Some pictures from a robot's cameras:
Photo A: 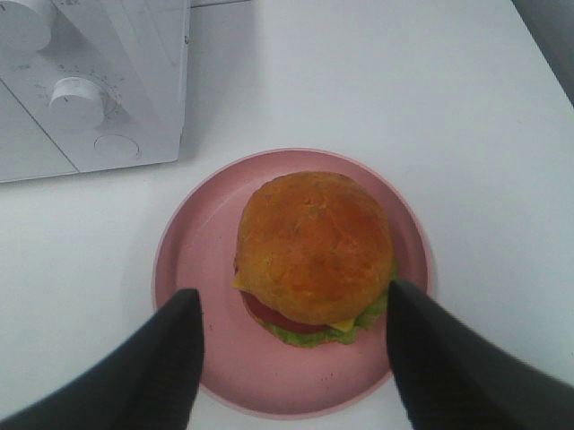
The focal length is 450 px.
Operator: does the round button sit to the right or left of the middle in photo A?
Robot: Left
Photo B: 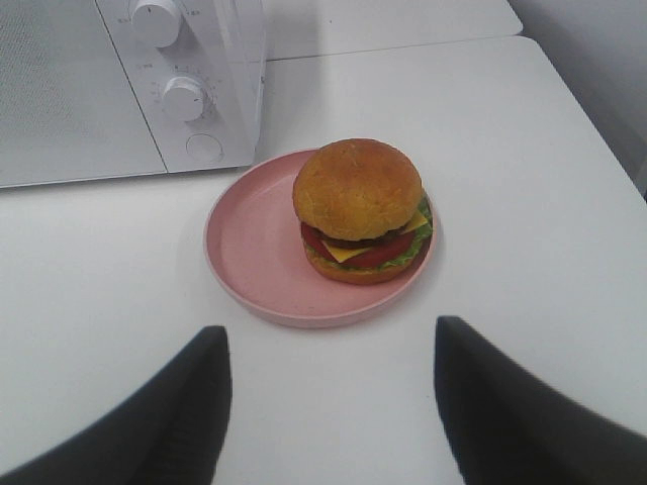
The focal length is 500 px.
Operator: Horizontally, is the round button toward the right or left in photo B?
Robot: Left
